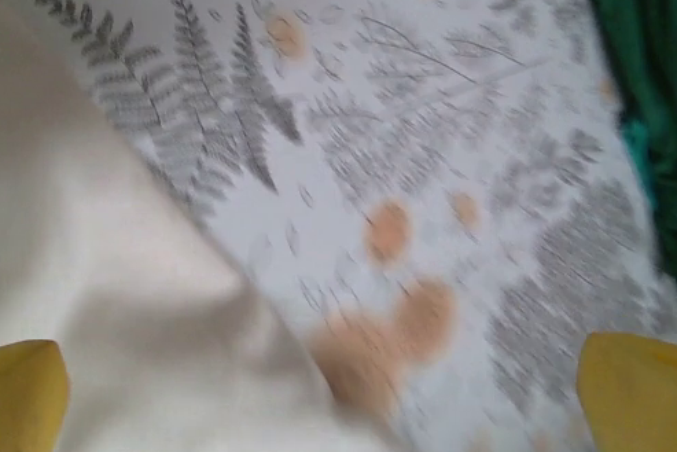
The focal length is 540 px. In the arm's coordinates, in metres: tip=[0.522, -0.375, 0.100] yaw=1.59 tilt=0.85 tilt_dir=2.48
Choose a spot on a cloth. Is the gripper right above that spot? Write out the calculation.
Cloth: at (655, 15)
Spot straight below the gripper: (172, 322)
Error right in the picture: about 0.244 m
Error up in the picture: about 0.141 m
Picture right, in the arm's axes = (cos(yaw), sin(yaw)) = (cos(1.59), sin(1.59)) = (-0.019, 1.000)
Picture up, in the arm's axes = (-sin(yaw), cos(yaw)) = (-1.000, -0.019)
Move = error right * picture right + error up * picture up = 0.244 * (-0.019, 1.000) + 0.141 * (-1.000, -0.019) = (-0.146, 0.241) m
Goal = tip + move = (0.522, -0.375) + (-0.146, 0.241) = (0.376, -0.134) m
Length of the move = sqrt((-0.146)^2 + 0.241^2) = 0.282 m
Lined up (within 0.02 m)? 0.282 >= 0.02, so no
